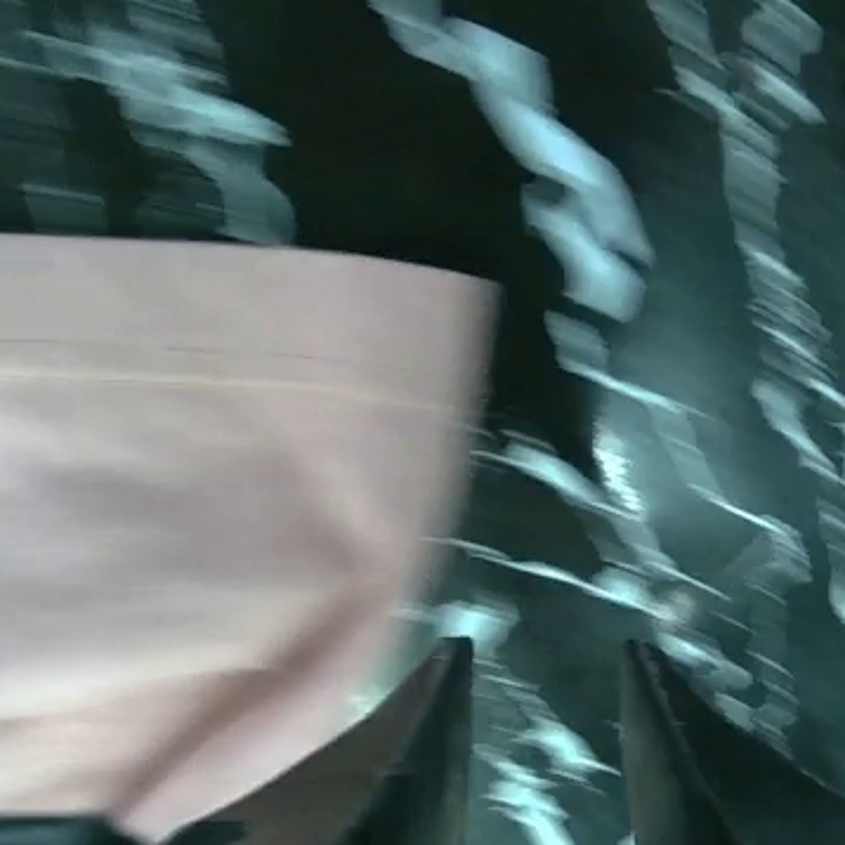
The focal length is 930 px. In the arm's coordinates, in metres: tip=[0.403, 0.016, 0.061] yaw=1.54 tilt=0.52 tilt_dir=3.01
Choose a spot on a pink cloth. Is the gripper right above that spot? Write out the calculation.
Pink cloth: at (123, 487)
Where the gripper would land: (532, 556)
Gap right in the picture ≈ -0.070 m
Gap up in the picture ≈ 0.025 m
Picture right, in the arm's axes = (cos(yaw), sin(yaw)) = (cos(1.54), sin(1.54)) = (0.031, 1.000)
Picture up, in the arm's axes = (-sin(yaw), cos(yaw)) = (-1.000, 0.031)
Move = gap right · picture right + gap up · picture up = -0.070 · (0.031, 1.000) + 0.025 · (-1.000, 0.031) = (-0.027, -0.069) m
Target = tip + move = (0.403, 0.016) + (-0.027, -0.069) = (0.376, -0.053) m
Length of the move = √((-0.027)² + (-0.069)²) = 0.074 m
Lined up (within 0.02 m)? 0.074 ≥ 0.02, so no
